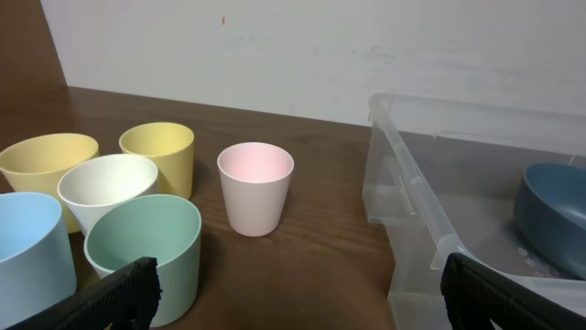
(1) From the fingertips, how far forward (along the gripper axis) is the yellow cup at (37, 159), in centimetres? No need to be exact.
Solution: about 20 centimetres
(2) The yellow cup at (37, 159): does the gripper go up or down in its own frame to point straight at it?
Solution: down
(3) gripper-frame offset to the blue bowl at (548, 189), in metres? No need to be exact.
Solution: right by 0.33 metres, then down by 0.13 metres, then forward by 0.27 metres
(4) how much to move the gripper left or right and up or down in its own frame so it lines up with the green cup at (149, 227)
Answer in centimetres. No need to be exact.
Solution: left by 12 centimetres, then down by 9 centimetres
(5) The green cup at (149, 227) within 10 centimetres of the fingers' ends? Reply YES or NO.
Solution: NO
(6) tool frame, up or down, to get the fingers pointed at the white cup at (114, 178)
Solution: down
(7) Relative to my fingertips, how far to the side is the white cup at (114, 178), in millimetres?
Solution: left by 178 millimetres
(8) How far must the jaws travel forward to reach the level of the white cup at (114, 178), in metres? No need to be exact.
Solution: about 0.18 metres
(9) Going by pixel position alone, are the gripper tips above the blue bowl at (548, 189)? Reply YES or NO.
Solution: NO
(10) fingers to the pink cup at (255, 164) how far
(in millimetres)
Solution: about 253 millimetres
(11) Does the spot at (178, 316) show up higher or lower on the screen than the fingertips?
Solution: lower
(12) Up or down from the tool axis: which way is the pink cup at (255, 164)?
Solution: down
